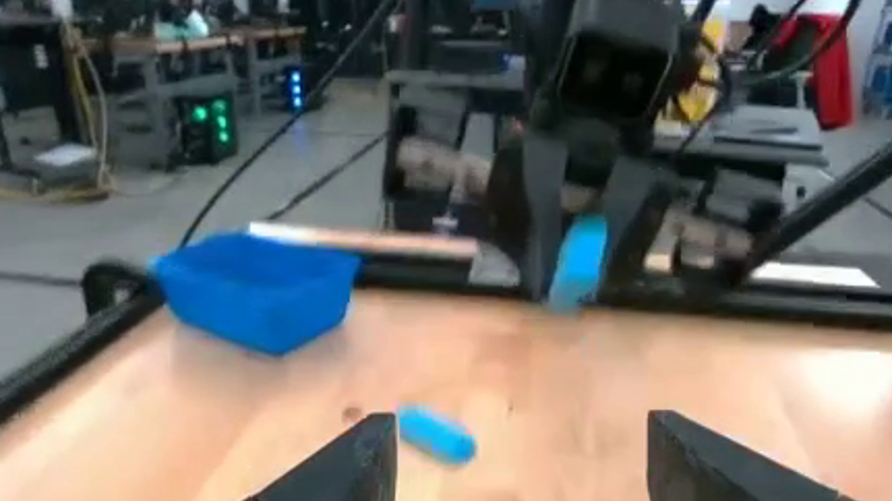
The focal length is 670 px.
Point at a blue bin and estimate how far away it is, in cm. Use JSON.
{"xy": [268, 309], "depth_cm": 50.0}
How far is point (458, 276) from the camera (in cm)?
65.3
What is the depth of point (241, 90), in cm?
509.0
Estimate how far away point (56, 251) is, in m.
3.072
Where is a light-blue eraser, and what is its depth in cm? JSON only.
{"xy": [433, 433], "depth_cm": 43.0}
